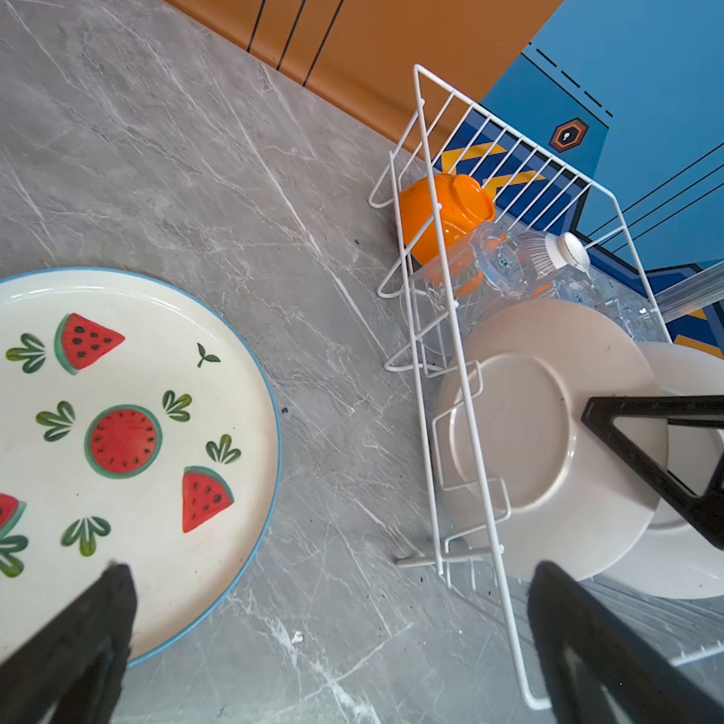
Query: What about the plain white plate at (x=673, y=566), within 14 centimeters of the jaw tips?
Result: No
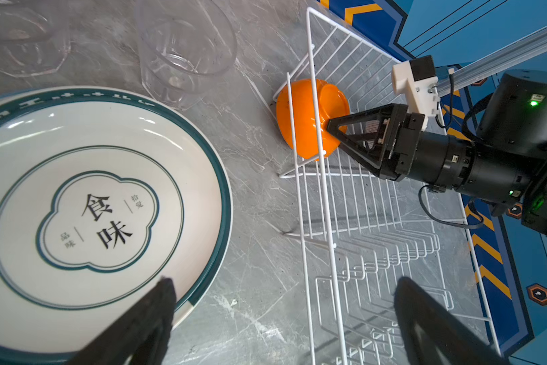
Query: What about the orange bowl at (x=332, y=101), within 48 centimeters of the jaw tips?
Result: Yes
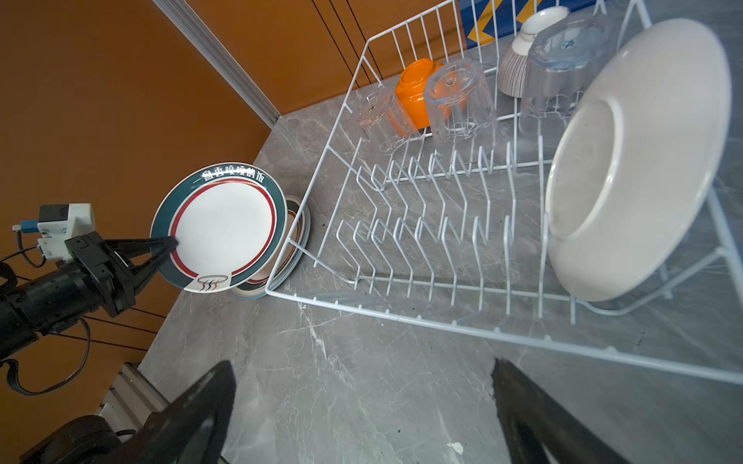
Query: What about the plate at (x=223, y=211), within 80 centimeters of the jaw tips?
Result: Yes
